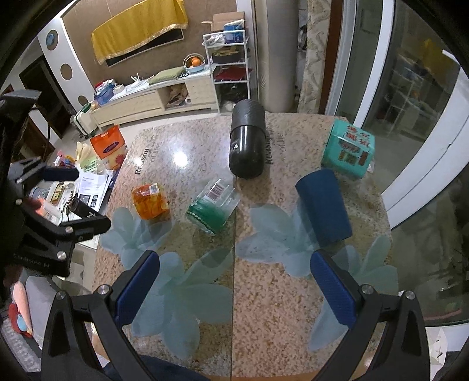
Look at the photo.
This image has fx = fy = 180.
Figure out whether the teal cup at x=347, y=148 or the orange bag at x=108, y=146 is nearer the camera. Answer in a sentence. I'd say the teal cup.
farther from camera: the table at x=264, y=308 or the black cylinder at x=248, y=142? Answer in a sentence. That would be the black cylinder.
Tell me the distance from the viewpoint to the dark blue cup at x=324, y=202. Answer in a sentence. It's roughly 25.7 centimetres from the lens.
